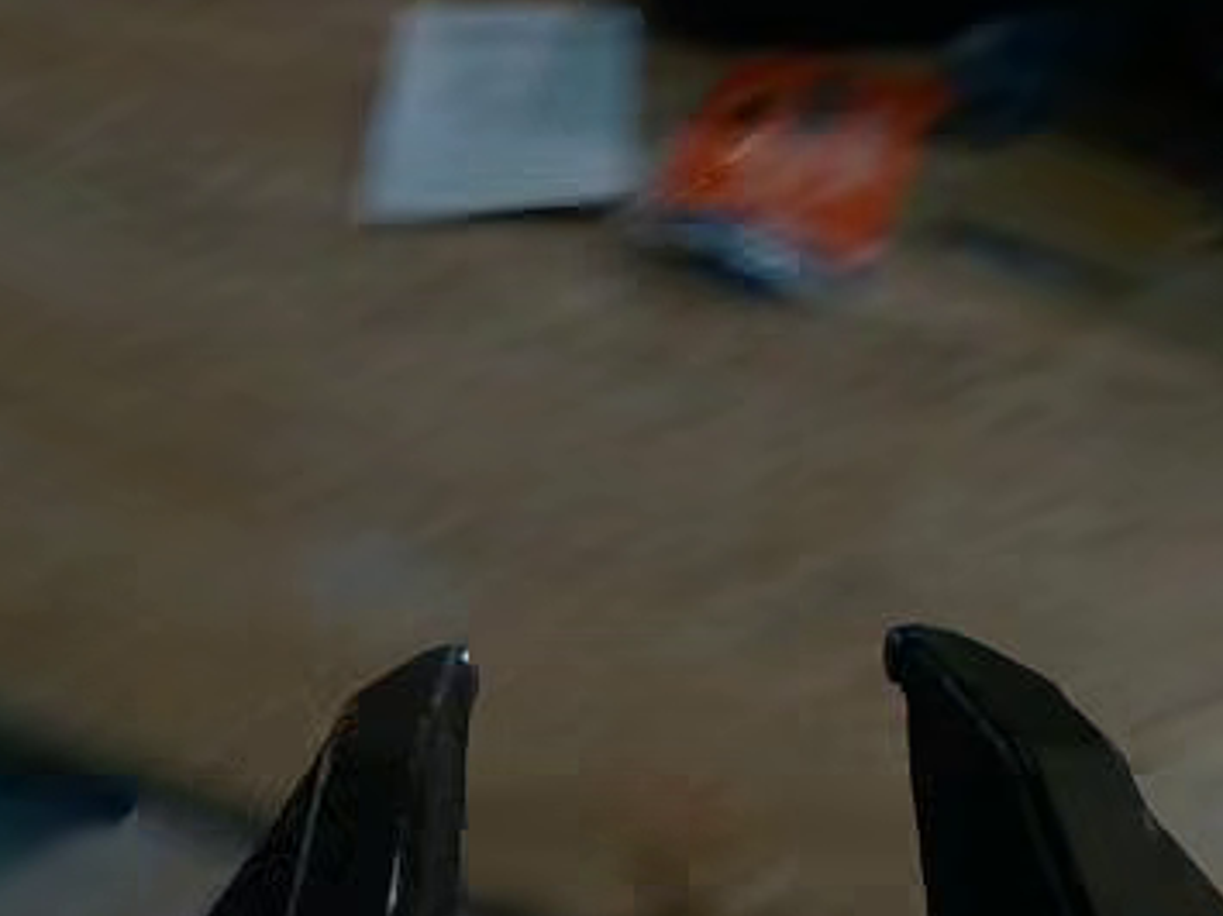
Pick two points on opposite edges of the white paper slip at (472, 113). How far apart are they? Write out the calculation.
Real size ≈ 6.0 cm
Endpoints: (373, 113), (639, 113)
Apparent size = 639 − 373 = 266 px
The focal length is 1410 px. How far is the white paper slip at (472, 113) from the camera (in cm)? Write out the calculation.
Depth = focal length × real size ÷ apparent size = 1410 × 6.0 ÷ 266 = 31.8 cm
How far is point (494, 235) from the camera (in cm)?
28.5
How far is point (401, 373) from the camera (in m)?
0.245
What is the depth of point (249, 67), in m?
0.351
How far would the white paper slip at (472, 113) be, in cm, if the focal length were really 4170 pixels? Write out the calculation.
Depth = focal length × real size ÷ apparent size = 4170 × 6.0 ÷ 266 = 94.1 cm
